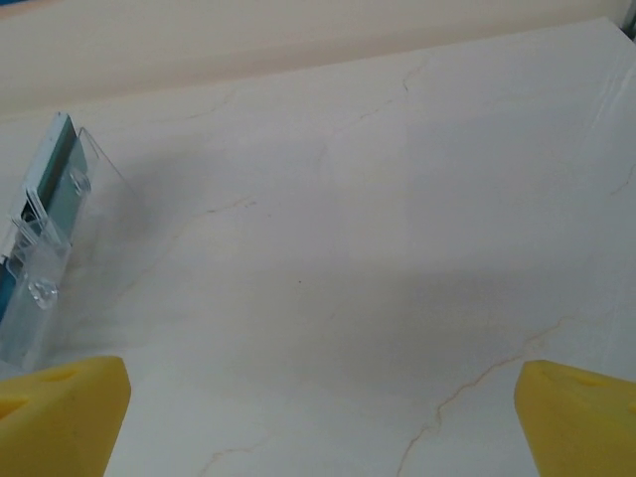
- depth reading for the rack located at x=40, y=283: 11 inches
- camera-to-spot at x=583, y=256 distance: 11 inches
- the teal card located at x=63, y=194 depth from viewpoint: 11 inches
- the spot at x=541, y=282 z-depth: 11 inches
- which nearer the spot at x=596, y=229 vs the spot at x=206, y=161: the spot at x=596, y=229
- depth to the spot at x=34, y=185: 11 inches
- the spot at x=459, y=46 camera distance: 19 inches
